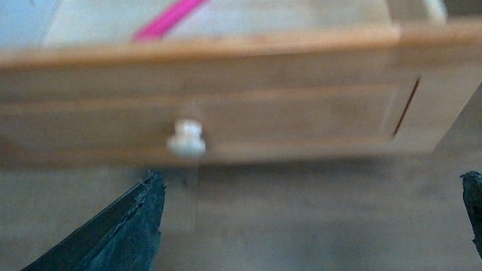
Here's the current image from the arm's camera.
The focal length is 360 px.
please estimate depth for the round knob The camera is 23.9 cm from the round knob.
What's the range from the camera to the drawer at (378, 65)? 20.3 cm, roughly.
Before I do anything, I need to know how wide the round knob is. Just about 2.3 cm.
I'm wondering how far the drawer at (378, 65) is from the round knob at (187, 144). Just about 13.1 cm.
